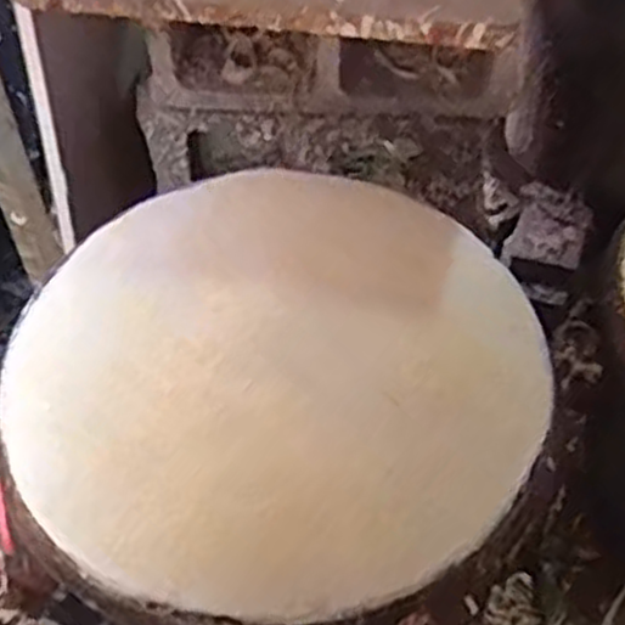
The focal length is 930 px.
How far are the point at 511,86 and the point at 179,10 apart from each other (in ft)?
1.134

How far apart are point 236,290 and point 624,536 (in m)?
0.378

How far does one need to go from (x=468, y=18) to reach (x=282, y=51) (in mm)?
309

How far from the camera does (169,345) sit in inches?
25.79

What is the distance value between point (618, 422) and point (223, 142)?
61.8 centimetres

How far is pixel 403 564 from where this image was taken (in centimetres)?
56.0

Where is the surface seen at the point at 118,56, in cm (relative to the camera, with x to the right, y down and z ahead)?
(-22.0, -29.0, 103.7)

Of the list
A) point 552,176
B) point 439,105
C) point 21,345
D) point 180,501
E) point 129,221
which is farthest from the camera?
point 552,176

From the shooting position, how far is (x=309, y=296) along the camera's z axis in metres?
0.669

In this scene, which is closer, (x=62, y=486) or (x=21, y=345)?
(x=62, y=486)

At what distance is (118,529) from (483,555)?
0.738 feet

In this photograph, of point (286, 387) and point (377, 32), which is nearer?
point (286, 387)

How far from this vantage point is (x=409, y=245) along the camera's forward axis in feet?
2.321

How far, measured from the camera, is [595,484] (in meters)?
0.799

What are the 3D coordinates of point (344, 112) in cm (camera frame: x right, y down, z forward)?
(3.4, -21.3, 98.7)

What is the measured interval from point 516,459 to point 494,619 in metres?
0.495

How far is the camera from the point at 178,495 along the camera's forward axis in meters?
0.583

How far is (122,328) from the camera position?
0.670 meters

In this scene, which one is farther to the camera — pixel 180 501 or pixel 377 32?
pixel 377 32

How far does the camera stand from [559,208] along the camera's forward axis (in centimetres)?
145.8

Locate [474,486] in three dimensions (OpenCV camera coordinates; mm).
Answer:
(103, 110, 596)

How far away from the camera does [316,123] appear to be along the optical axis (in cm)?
99.4

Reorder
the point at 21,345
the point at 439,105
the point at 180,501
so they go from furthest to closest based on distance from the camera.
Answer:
the point at 439,105 → the point at 21,345 → the point at 180,501
